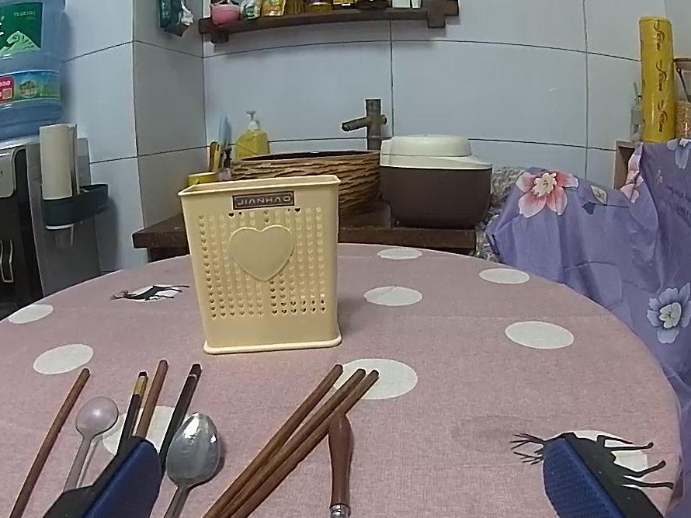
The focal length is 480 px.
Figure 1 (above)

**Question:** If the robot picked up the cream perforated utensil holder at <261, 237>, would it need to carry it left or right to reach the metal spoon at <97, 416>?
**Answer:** left

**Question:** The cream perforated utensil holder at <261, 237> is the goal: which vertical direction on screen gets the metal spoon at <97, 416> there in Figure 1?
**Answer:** up

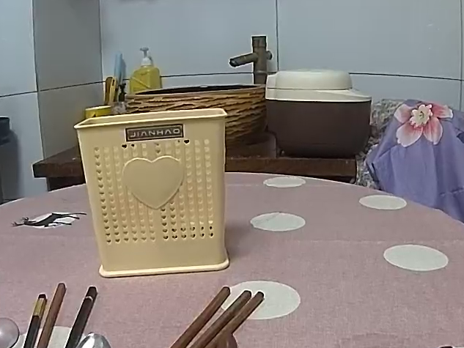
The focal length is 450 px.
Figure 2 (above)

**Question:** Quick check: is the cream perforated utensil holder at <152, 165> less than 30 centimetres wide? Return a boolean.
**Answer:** True

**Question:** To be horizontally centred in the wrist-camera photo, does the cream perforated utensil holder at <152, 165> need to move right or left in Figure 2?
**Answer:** right

